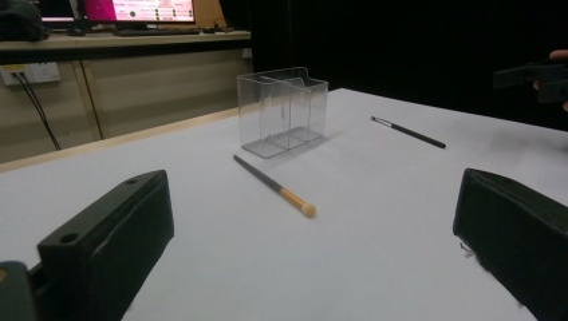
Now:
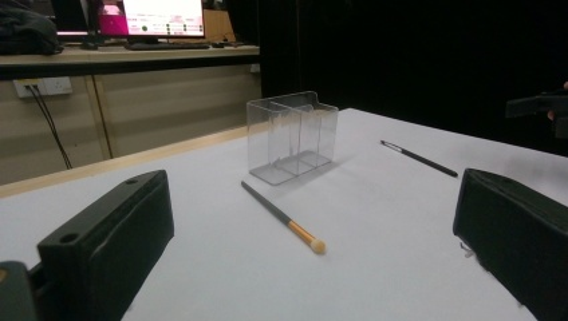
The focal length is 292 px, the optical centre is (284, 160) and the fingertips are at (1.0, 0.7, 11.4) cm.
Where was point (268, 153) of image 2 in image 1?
[260, 129]
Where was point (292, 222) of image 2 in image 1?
[284, 190]
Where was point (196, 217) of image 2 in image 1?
[189, 188]
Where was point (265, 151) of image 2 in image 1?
[257, 128]
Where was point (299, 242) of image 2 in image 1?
[290, 207]
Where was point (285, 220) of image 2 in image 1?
[277, 188]
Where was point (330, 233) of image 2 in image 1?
[320, 199]
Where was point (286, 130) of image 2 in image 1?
[276, 108]
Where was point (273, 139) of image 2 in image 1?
[265, 116]
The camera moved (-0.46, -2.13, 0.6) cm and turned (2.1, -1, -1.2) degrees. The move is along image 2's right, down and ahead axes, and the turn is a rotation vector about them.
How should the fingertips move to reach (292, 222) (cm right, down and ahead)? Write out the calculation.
Same point in image 1: (284, 190)
Lens distortion: small
Corrected for the turn = (284, 190) rotated by (-2.1, 1, 1.2) degrees = (288, 201)
Disparity in y = 201 − 222 = -21 px
Pixels from centre = 201 − 160 = 41 px
Depth = (focal length × move down − pixels from centre × move ahead) ÷ disparity = (292 × (-2.13) − 41 × 0.6) ÷ (-21) = (-621.96 − 24.6) ÷ (-21) = -646.56 ÷ (-21) = 30.8 cm
Right of the camera = (x − centre x) × depth ÷ focal length = (292 − 284) × 30.8 ÷ 292 = 0.8 cm
Down from the camera = (y − centre y) × depth ÷ focal length = (222 − 160) × 30.8 ÷ 292 = 6.5 cm
From the fingertips = (right, down, depth) − fingertips = (0.8, 6.5, 30.8) − (1.0, 0.7, 11.4) = (-0.2, 5.8, 19.4) cm
Between the fingers? no
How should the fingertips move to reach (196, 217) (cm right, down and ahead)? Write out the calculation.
Same point in image 1: (189, 188)
Lens distortion: small
Corrected for the turn = (189, 188) rotated by (-2.1, 1, 1.2) degrees = (194, 197)
Disparity in y = 197 − 217 = -20 px
Pixels from centre = 197 − 160 = 37 px
Depth = (focal length × move down − pixels from centre × move ahead) ÷ disparity = (292 × (-2.13) − 37 × 0.6) ÷ (-20) = (-621.96 − 22.2) ÷ (-20) = -644.16 ÷ (-20) = 32.2 cm
Right of the camera = (x − centre x) × depth ÷ focal length = (196 − 284) × 32.2 ÷ 292 = -9.7 cm
Down from the camera = (y − centre y) × depth ÷ focal length = (217 − 160) × 32.2 ÷ 292 = 6.3 cm
From the fingertips = (right, down, depth) − fingertips = (-9.7, 6.3, 32.2) − (1.0, 0.7, 11.4) = (-10.7, 5.6, 20.8) cm
Between the fingers? no
